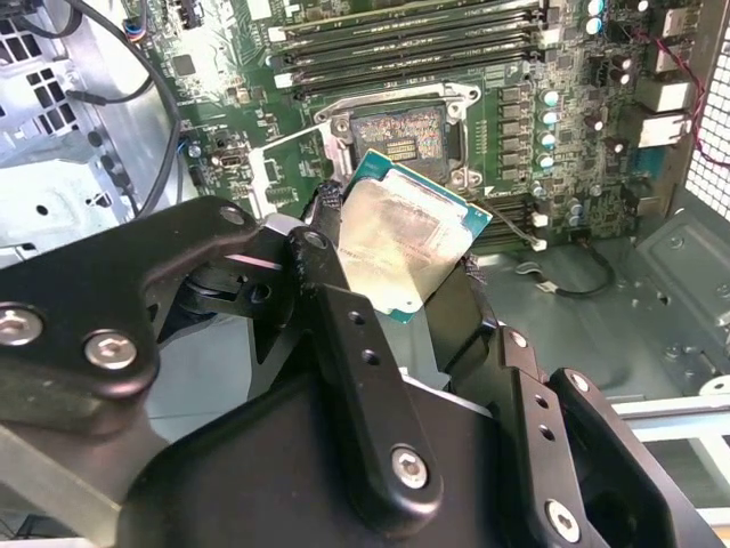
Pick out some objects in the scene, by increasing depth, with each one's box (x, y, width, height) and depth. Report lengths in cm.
black cable: [13, 7, 69, 32], 24.4 cm
red wire: [634, 31, 96, 138], 24.4 cm
green motherboard: [143, 0, 557, 251], 28.0 cm
black cable: [66, 76, 88, 30], 28.4 cm
metal CPU socket: [350, 105, 101, 79], 28.6 cm
black cable: [518, 242, 98, 57], 32.0 cm

